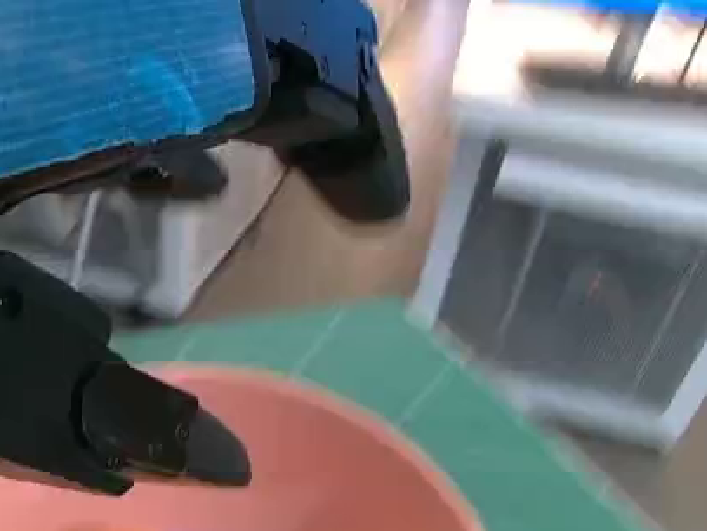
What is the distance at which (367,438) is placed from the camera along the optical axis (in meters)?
0.269

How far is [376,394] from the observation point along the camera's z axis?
44.4cm

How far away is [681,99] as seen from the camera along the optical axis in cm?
104.7

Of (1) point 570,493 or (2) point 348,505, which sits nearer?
(2) point 348,505

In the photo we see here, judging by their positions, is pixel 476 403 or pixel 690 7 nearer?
pixel 476 403

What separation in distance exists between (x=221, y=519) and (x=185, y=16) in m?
0.254

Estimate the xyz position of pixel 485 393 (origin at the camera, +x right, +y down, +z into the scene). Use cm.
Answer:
(8.8, 8.7, 46.9)

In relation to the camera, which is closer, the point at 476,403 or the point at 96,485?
the point at 96,485

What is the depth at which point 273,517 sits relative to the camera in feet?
0.930

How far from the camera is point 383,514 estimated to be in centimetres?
26.2

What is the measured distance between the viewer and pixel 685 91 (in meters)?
1.080

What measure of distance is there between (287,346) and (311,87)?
0.374m

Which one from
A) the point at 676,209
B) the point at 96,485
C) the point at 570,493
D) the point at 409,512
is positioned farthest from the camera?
the point at 676,209

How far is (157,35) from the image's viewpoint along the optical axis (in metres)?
0.068

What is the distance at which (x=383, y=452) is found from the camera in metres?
0.265

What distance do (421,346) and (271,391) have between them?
238mm

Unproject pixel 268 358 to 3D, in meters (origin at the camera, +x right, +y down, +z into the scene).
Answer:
(-0.058, 0.063, 0.456)

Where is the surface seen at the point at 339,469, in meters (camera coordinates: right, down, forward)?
(-0.006, 0.084, 0.276)

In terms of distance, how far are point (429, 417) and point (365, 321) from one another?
0.111m

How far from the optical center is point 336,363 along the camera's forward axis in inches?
18.40

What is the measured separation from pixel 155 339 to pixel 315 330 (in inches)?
4.58

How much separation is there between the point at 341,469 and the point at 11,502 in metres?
0.127

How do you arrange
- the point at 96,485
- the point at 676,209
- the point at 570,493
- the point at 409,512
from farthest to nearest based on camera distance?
the point at 676,209, the point at 570,493, the point at 409,512, the point at 96,485
